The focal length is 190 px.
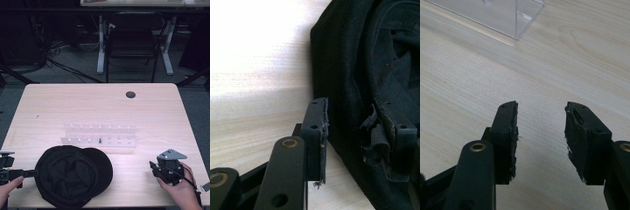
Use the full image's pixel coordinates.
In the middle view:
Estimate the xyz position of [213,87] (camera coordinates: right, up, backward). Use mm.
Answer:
(-63, 11, -124)

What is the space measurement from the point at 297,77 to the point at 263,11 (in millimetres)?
54

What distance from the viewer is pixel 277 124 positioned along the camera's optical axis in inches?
5.47

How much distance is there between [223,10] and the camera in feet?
0.44

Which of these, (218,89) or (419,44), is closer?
(218,89)

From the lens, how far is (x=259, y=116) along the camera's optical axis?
0.13m

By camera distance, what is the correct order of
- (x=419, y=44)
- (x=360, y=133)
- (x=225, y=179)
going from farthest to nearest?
1. (x=419, y=44)
2. (x=360, y=133)
3. (x=225, y=179)

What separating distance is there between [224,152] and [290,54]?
0.08 m

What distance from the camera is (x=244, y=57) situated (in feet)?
0.44

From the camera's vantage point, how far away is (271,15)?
147 millimetres

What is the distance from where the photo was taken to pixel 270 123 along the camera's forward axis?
0.449ft

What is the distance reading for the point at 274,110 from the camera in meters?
0.14

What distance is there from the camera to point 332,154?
0.513 feet

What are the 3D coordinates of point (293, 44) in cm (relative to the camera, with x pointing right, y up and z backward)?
(-1.6, 4.8, -15.2)

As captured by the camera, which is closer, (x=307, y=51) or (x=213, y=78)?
(x=213, y=78)

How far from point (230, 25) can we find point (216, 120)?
65mm

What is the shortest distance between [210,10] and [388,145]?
0.14 metres
